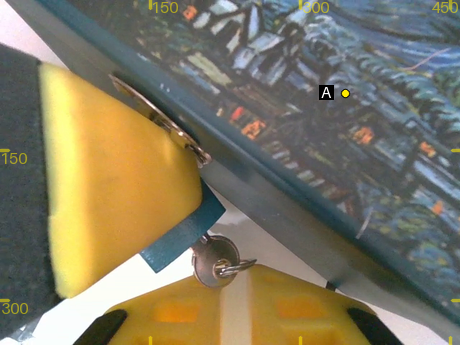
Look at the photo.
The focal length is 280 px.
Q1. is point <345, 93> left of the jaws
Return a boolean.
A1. false

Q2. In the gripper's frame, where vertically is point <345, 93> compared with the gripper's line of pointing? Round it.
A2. up by 0.06 m

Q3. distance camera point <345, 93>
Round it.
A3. approx. 0.04 m

